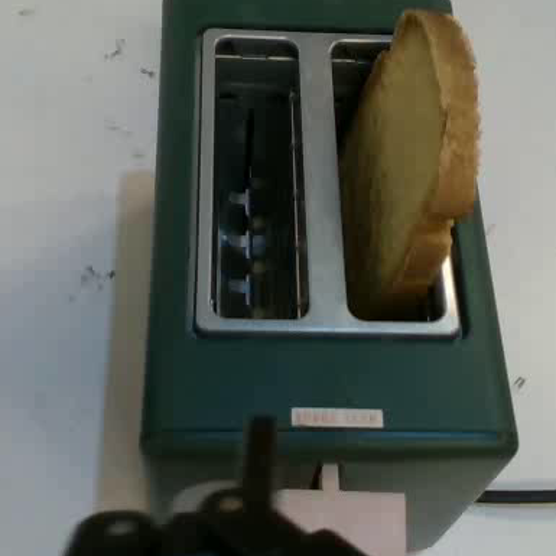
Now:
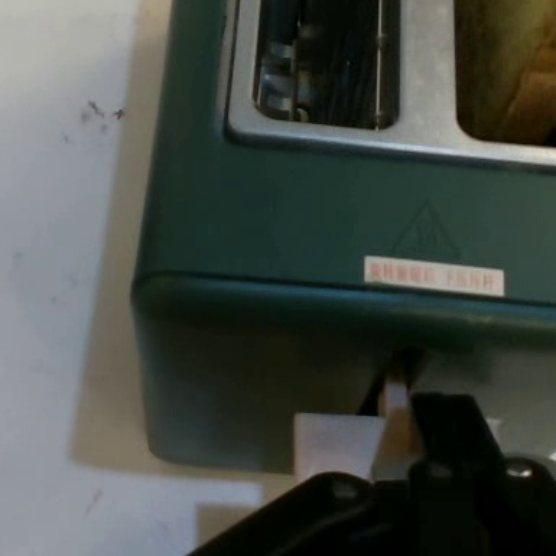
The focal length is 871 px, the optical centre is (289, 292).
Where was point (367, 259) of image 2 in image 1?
[293, 409]
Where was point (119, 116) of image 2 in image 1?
[111, 276]
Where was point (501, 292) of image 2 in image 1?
[382, 425]
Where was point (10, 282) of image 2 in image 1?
[34, 419]
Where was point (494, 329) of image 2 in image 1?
[380, 449]
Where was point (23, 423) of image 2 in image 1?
[53, 532]
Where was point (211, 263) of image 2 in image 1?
[191, 421]
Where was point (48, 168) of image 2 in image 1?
[58, 323]
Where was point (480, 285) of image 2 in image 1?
[367, 421]
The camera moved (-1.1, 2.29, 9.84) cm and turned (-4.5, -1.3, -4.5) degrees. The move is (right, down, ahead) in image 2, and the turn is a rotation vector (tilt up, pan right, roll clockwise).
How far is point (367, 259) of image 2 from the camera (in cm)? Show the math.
In image 1: (293, 409)
Lens distortion: small
Corrected for the turn = (293, 409) rotated by (4.5, 1.3, 4.5) degrees = (306, 341)
Parallax in y = 341 - 259 = 82 px
Pixels from centre = 341 - 292 = 49 px
Depth = (focal length × move down - pixels from centre × move ahead) / parallax = (871 × 2.29 - 49 × 9.84) / 82 = (1994.59 - 482.16) / 82 = 1512.43 / 82 = 18.4 cm
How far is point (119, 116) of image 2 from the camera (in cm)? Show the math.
In image 1: (111, 276)
Lens distortion: small
Corrected for the turn = (111, 276) rotated by (4.5, 1.3, 4.5) degrees = (135, 194)
Parallax in y = 194 - 116 = 78 px
Pixels from centre = 194 - 292 = -98 px
Depth = (focal length × move down - pixels from centre × move ahead) / parallax = (871 × 2.29 - (-98) × 9.84) / 78 = (1994.59 - (-964.32)) / 78 = 2958.91 / 78 = 37.9 cm
